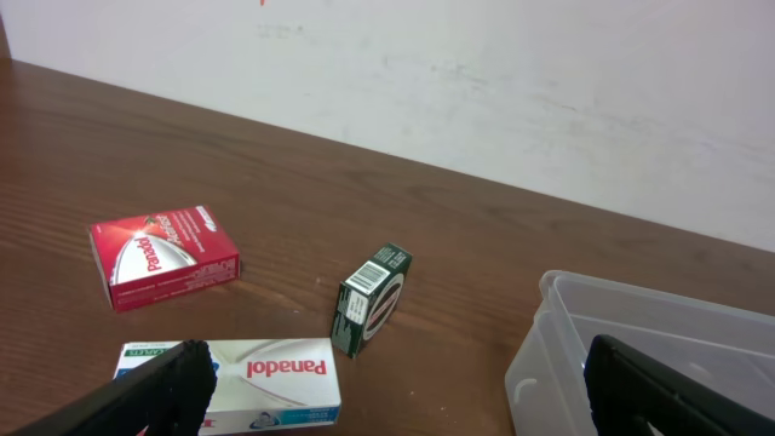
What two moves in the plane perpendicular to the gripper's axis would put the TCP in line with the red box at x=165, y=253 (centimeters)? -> left by 16.6 centimeters, then down by 7.8 centimeters
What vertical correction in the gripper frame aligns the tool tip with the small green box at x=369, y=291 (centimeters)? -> down by 8.5 centimeters
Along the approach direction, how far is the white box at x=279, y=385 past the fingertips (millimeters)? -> 91 millimeters
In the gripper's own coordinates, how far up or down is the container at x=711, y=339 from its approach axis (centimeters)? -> down by 13.2 centimeters
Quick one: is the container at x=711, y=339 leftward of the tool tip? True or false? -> false
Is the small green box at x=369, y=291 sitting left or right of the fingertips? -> left
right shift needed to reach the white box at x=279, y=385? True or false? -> false
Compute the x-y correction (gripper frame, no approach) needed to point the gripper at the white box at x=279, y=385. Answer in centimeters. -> left by 6.4 centimeters, then down by 11.6 centimeters
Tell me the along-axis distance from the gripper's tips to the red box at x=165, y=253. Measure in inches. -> 7.0 inches
